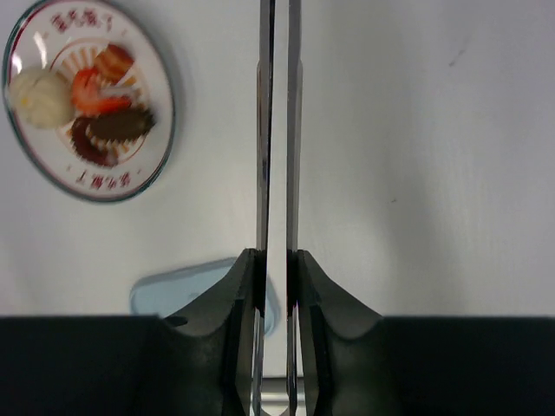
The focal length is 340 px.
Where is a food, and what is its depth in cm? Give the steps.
Location: (39, 95)
Edges: (32, 67), (47, 128)
Size in pixels = √((47 - 32)² + (128 - 67)²) = 63 px
True size ≈ 5.9 cm
Distance from the camera = focal length · true size / size in pixels = 340 · 5.9 / 63 = 31.8 cm
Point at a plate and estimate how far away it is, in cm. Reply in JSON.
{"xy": [58, 36], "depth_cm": 33.1}
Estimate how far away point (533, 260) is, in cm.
29.6
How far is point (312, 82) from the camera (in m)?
0.299
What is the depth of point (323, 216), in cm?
33.1
